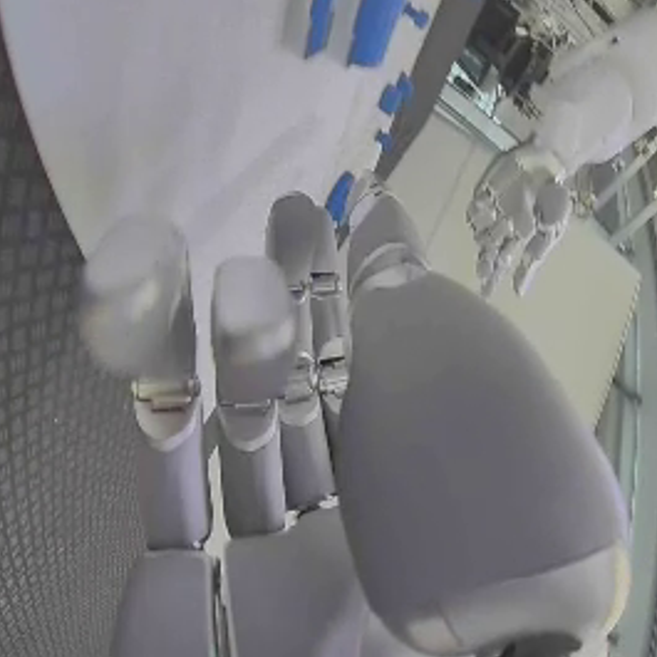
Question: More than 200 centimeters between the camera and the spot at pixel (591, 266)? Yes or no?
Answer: No

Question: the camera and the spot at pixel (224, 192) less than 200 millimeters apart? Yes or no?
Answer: Yes

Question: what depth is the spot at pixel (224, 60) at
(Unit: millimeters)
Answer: 112 millimeters

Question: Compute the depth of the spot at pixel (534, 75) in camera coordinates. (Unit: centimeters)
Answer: 147.1 centimeters

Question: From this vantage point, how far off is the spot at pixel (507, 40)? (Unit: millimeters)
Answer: 1362 millimeters

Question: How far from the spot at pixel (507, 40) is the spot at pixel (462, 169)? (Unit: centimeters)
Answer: 84.1 centimeters

